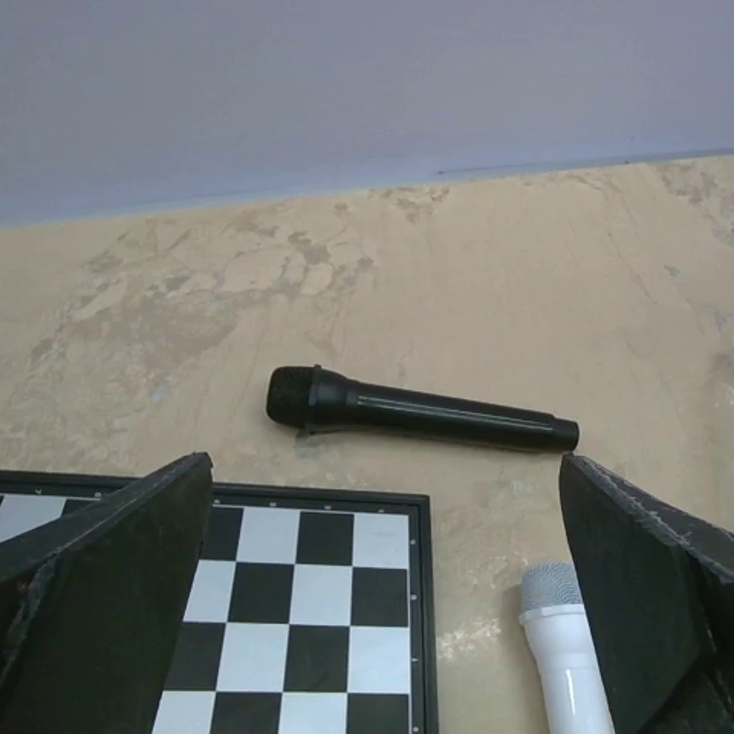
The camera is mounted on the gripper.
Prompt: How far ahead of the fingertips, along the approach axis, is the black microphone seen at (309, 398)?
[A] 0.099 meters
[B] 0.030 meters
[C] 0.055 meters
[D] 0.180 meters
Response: D

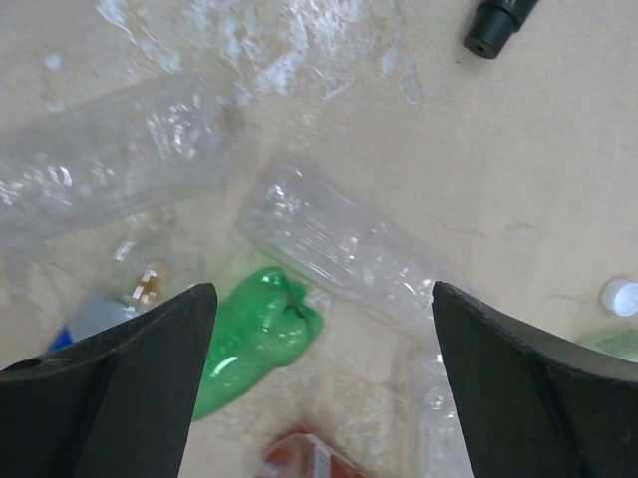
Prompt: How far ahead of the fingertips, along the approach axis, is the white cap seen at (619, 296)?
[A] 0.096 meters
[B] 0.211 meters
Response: A

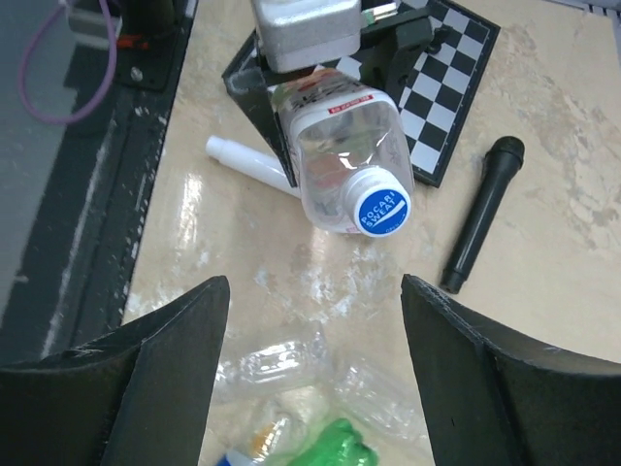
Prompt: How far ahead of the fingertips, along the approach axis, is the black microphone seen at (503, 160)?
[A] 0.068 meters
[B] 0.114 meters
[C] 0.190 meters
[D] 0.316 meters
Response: D

